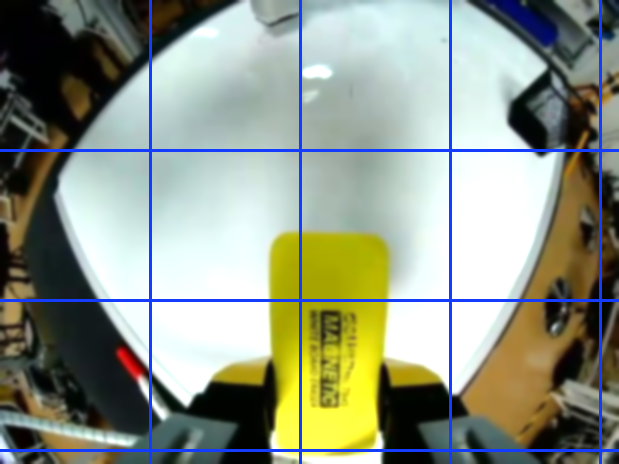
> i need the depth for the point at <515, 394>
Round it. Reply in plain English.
From the lens, the point at <515, 394> is about 16 centimetres away.
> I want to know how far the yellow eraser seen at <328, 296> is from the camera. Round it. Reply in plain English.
Measured from the camera, the yellow eraser seen at <328, 296> is 9 centimetres away.
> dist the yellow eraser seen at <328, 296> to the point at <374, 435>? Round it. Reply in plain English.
The vector from the yellow eraser seen at <328, 296> to the point at <374, 435> has a length of 7 centimetres.
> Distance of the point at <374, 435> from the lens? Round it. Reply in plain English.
In camera coordinates, the point at <374, 435> has a depth of 8 centimetres.
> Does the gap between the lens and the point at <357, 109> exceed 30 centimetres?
No
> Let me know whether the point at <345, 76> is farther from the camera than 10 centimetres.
Yes
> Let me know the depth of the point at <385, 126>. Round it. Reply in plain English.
The camera is separated from the point at <385, 126> by 22 centimetres.
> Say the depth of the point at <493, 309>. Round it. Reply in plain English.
The point at <493, 309> appears at a camera distance of 18 centimetres.
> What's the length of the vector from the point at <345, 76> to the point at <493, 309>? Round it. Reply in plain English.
The vector from the point at <345, 76> to the point at <493, 309> has a length of 29 centimetres.
